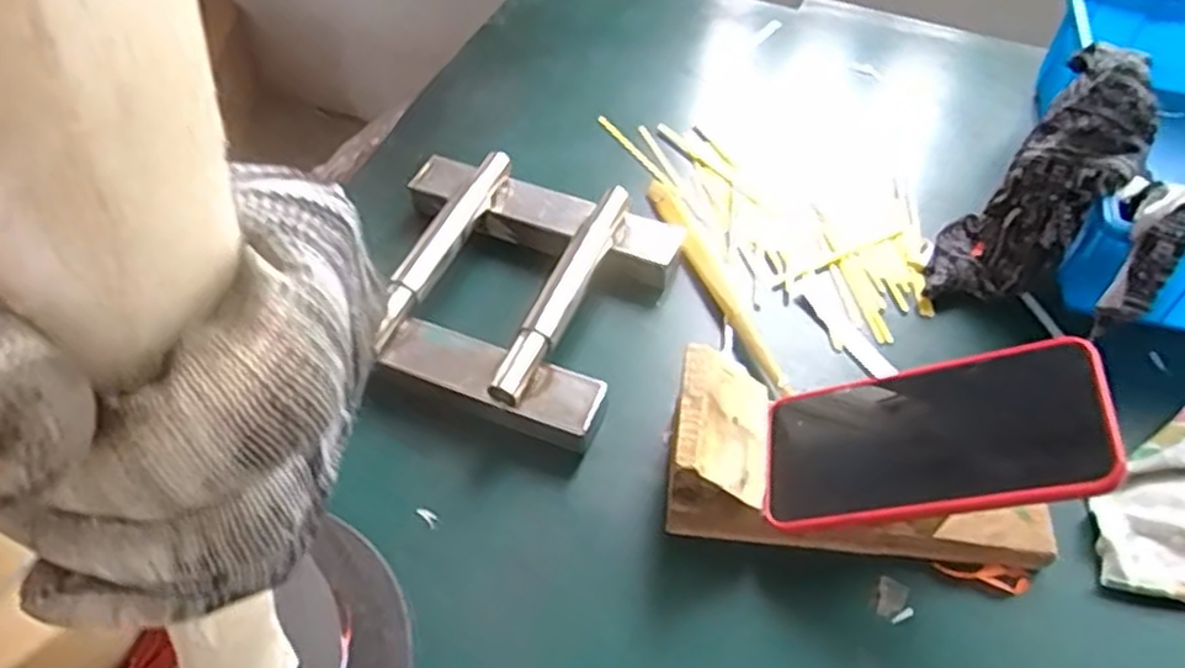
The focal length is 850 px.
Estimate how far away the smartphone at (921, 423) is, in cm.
42.8
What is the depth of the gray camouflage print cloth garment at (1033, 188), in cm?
56.3
